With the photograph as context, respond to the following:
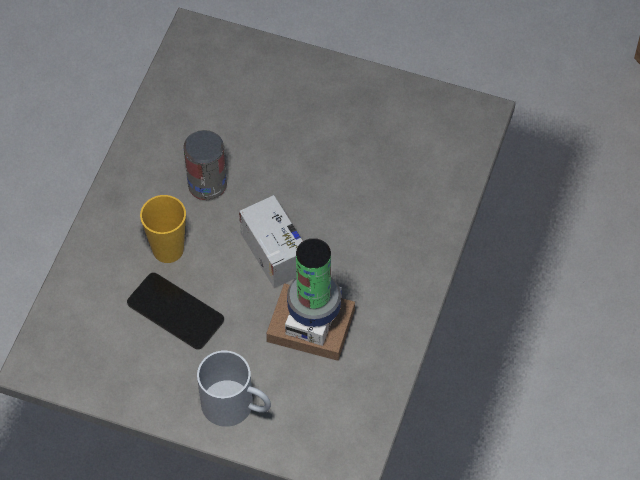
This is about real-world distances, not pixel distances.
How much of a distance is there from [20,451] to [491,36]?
1.384 metres

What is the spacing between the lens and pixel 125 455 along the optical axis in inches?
137.16

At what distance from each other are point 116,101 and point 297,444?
1.316 meters

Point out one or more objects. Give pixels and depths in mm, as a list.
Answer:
- can (205, 165): 2956 mm

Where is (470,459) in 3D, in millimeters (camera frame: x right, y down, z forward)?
(290, 422, 3478)

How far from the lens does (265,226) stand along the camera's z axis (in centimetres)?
294.2

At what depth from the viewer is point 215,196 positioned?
304.4cm

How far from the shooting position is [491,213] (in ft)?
12.347

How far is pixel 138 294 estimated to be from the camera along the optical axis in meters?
2.951

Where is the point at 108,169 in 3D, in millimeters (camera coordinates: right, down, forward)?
(-361, -120, 3086)

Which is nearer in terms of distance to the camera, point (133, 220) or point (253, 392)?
point (253, 392)

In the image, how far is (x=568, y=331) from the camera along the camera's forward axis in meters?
3.621

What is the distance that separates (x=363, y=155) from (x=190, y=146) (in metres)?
0.318

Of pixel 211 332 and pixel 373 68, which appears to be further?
pixel 373 68

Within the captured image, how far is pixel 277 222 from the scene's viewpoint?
2946mm

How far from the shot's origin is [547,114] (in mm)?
3891

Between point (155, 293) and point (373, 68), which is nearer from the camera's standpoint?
point (155, 293)

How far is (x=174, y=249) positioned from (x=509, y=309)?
0.940 meters
